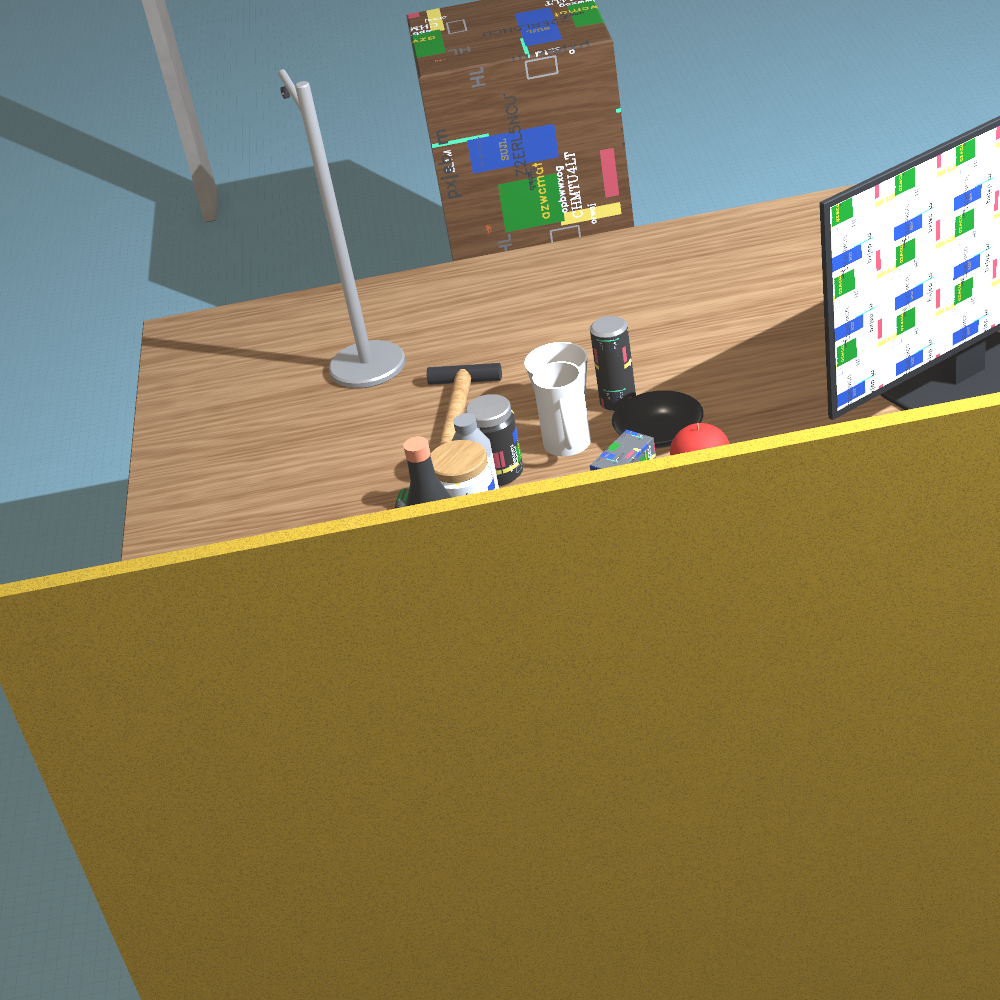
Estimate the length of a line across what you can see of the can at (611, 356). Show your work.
Actual size ~ 13.1 cm
Edges: (607, 316), (618, 405)
Size in the image = sqrt((618 - 607)**2 + (405 - 316)**2) = 90 px
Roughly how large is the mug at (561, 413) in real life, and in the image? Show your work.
Actual size ~ 13.4 cm
Edges: (554, 362), (568, 455)
Size in the image = sqrt((568 - 554)**2 + (455 - 362)**2) = 94 px
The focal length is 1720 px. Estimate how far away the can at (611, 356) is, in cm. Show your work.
Depth = focal length * actual size / size in the image = 1720 * 13.1 / 90 = 250.4 cm
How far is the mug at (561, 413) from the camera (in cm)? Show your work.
Depth = focal length * actual size / size in the image = 1720 * 13.4 / 94 = 245.2 cm
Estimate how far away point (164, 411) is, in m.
2.653
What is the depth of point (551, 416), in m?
2.367
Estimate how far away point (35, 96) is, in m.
5.445
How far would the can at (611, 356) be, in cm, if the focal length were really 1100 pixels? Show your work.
Depth = focal length * actual size / size in the image = 1100 * 13.1 / 90 = 160.1 cm
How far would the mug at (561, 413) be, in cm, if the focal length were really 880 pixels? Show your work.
Depth = focal length * actual size / size in the image = 880 * 13.4 / 94 = 125.4 cm
